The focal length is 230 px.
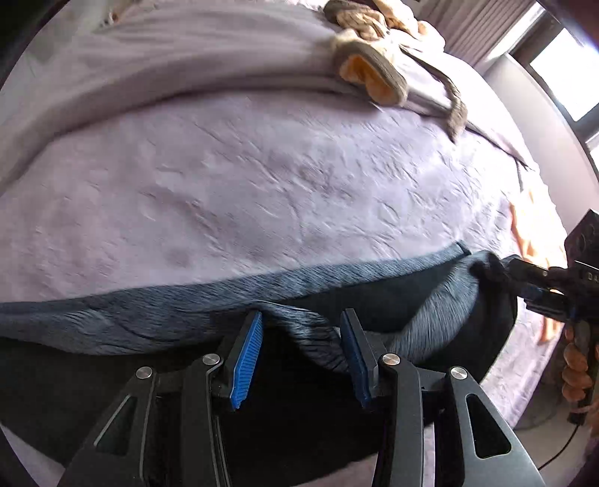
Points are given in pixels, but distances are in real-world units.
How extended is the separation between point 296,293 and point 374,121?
0.23 metres

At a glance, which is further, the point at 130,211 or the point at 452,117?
the point at 452,117

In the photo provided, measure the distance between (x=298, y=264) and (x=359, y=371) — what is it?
0.11 meters

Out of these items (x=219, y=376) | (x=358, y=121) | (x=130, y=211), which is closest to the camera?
(x=219, y=376)

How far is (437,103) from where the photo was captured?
11.56 inches

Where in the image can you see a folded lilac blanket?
(169, 53)

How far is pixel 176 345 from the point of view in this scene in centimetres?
13.5

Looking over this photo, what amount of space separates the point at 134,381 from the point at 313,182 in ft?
0.65

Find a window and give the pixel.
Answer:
(558, 75)

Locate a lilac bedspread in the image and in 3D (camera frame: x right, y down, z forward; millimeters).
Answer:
(262,180), at (-34, -65, 194)

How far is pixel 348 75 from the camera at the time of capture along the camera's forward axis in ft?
0.78

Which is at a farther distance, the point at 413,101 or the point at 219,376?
the point at 413,101

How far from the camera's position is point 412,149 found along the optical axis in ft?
0.81

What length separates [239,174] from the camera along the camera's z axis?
19.1 cm

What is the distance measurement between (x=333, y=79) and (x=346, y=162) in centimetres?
14.5

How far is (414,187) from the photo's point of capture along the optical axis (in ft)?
0.74

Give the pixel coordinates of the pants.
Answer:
(157,318)

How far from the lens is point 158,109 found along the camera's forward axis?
18.2 cm

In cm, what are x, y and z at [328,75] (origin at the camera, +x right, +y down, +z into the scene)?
(3.6, -23.7, 23.8)

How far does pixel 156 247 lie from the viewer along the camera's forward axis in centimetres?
15.7

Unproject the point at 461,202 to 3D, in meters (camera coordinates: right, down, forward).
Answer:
(0.213, -0.069, 0.249)
